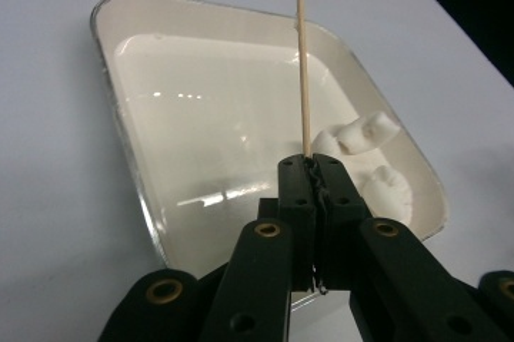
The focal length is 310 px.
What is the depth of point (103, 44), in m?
0.128
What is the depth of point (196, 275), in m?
0.106
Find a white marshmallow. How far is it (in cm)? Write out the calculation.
Position in the image: (367, 133)
Edge pixels: (344, 146), (390, 119)
Size in pixels = √((390 - 344)² + (146 - 119)²) = 53 px
True size ≈ 2.6 cm
Distance from the camera = focal length · true size / size in pixels = 310 · 2.6 / 53 = 15.2 cm
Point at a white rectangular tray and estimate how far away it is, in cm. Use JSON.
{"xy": [199, 57], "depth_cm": 16.3}
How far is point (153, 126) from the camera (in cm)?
12.9
